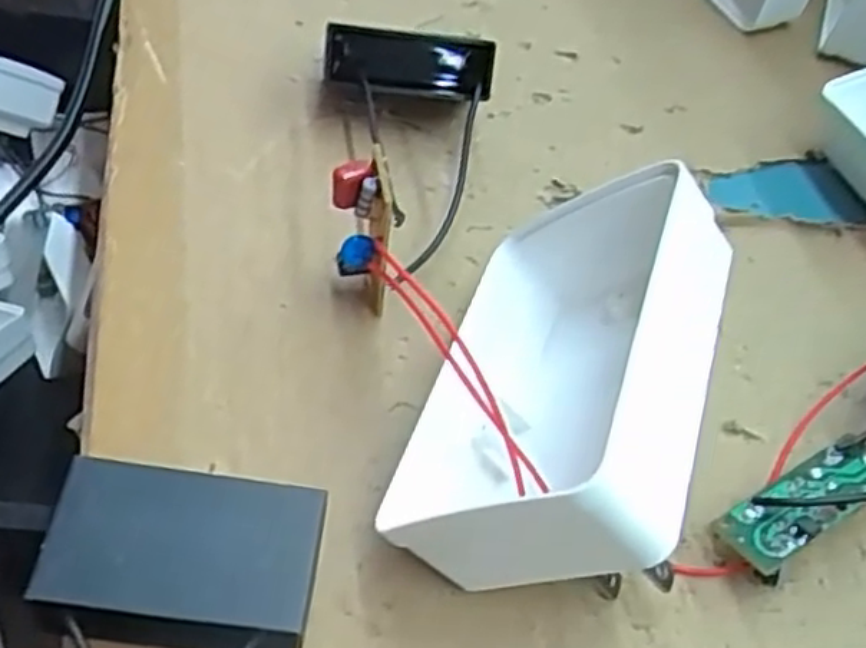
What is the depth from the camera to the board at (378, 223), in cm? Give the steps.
Opposite edges: (352, 159), (381, 313)
Actual size across the line of sight ~ 3.6 cm
Apparent size = sqrt((381 - 352)**2 + (313 - 159)**2) = 157 px
Focal length ~ 920 px
Depth = focal length * actual size / apparent size = 920 * 3.6 / 157 = 21.1 cm
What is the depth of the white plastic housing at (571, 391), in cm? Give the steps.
Opposite edges: (678, 160), (487, 589)
Actual size across the line of sight ~ 9.8 cm
Apparent size = sqrt((678 - 487)**2 + (589 - 160)**2) = 470 px
Depth = focal length * actual size / apparent size = 920 * 9.8 / 470 = 19.2 cm
